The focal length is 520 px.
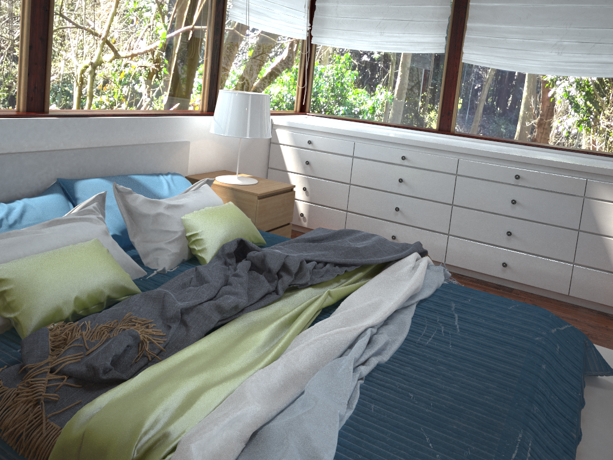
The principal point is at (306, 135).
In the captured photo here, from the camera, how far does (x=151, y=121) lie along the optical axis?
315 cm

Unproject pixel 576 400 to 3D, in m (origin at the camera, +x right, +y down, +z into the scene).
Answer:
(0.93, 0.92, 1.81)

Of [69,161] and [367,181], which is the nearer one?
[69,161]

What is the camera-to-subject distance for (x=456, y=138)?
13.6ft

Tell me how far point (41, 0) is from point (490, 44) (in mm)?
3077

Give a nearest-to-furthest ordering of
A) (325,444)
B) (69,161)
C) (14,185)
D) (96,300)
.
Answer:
(325,444), (96,300), (14,185), (69,161)

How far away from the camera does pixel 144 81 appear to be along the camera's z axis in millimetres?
3244

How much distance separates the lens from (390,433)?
54.9 inches

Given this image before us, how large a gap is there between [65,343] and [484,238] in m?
2.71

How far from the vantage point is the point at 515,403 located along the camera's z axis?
5.26 ft

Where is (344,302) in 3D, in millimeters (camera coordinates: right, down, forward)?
(152, 665, 2082)

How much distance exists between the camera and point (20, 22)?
8.26ft

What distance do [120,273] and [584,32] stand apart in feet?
11.3

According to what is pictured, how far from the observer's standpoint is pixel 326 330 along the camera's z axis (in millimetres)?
1849

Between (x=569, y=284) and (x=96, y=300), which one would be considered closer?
(x=96, y=300)

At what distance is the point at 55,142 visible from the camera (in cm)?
261

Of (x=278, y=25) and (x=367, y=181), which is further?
(x=278, y=25)

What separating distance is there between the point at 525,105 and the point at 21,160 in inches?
134

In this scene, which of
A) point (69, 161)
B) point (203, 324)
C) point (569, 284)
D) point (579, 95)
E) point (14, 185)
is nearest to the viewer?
point (203, 324)

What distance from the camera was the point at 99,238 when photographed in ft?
7.12

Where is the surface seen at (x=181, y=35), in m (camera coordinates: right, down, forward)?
(-0.83, -0.66, 3.47)

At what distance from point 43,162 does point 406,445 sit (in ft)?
6.70

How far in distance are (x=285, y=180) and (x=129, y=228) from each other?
194 cm
